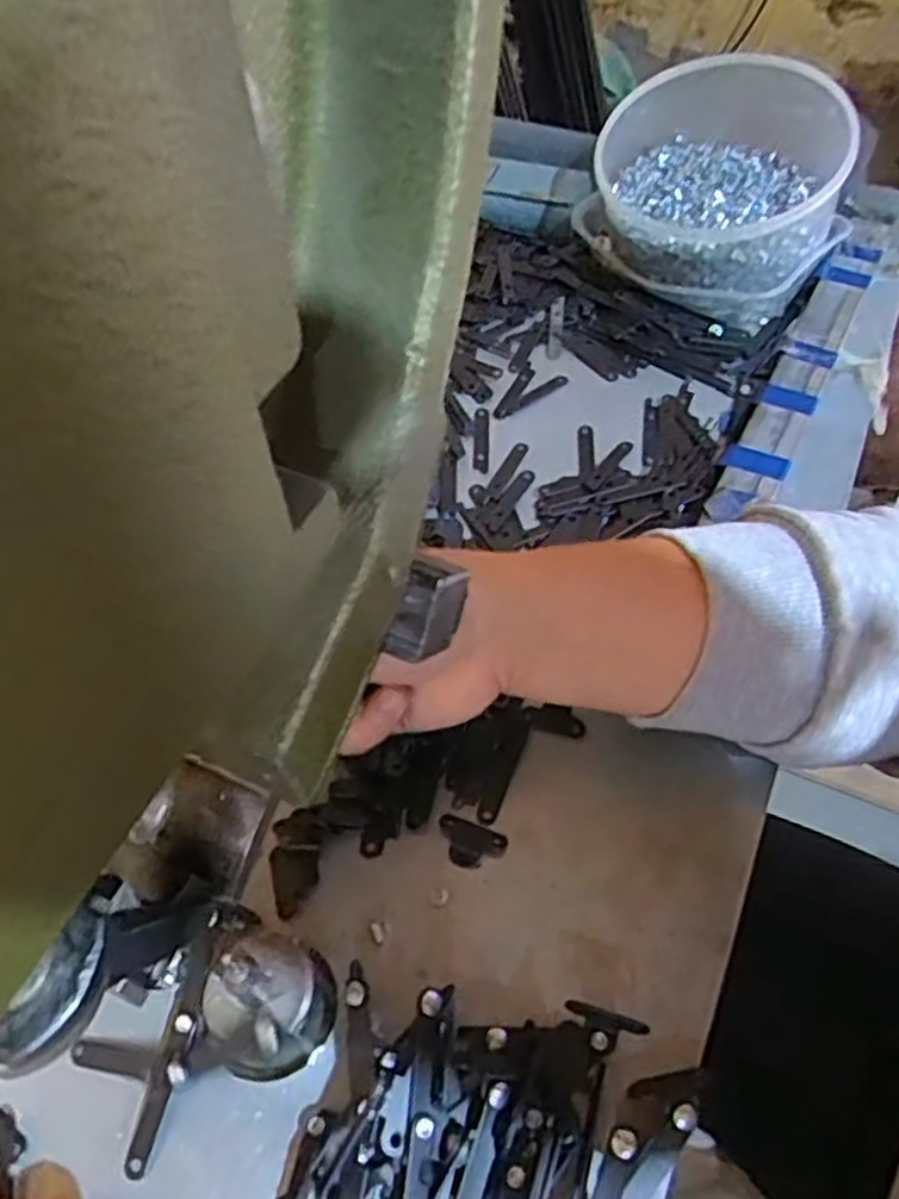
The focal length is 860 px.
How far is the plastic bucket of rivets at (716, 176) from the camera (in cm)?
56.9
